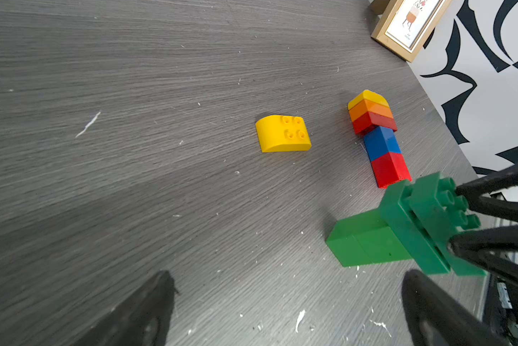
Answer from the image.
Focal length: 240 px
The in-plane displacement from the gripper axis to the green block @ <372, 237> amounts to 7.4 cm to the right and 6.2 cm down.
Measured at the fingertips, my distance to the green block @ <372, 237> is 12.9 cm.
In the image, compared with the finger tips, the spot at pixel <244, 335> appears lower.
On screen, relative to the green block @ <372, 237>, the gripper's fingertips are lower.
